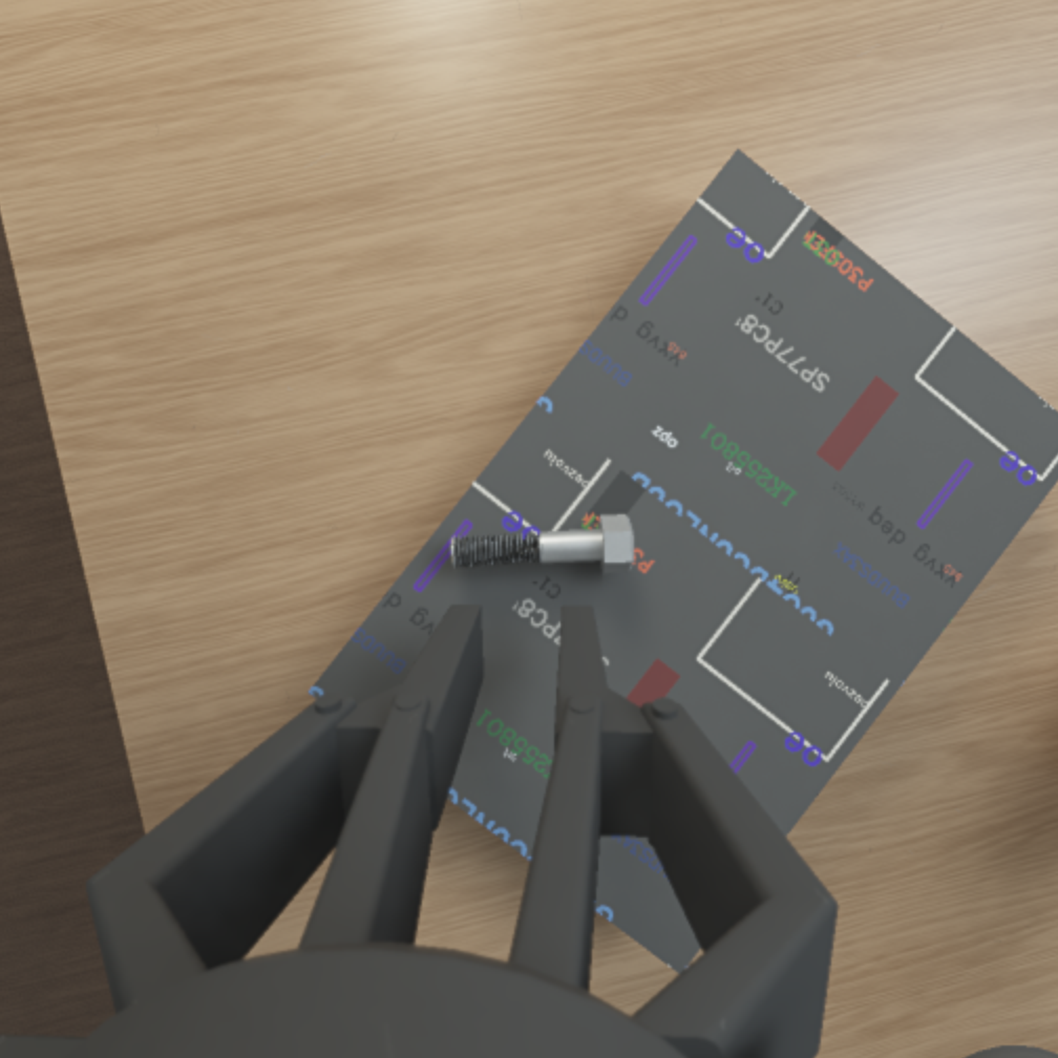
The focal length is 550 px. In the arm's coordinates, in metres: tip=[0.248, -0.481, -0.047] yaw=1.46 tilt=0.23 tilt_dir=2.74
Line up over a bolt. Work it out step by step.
Bolt: at (553, 546)
Going straight down, the gripper lands at: (524, 618)
Error right in the picture ≈ 0.008 m
Error up in the picture ≈ 0.025 m
Picture right, in the arm's axes = (cos(yaw), sin(yaw)) = (cos(1.46), sin(1.46)) = (0.111, 0.994)
Picture up, in the arm's axes = (-sin(yaw), cos(yaw)) = (-0.994, 0.111)
Move = error right × picture right + error up × picture up = 0.008 × (0.111, 0.994) + 0.025 × (-0.994, 0.111) = (-0.024, 0.011) m
Target = tip + move = (0.248, -0.481) + (-0.024, 0.011) = (0.224, -0.470) m
Distance to move = √((-0.024)² + 0.011²) = 0.026 m
Lined up to begin with (within 0.02 m)? 0.026 ≥ 0.02, so no
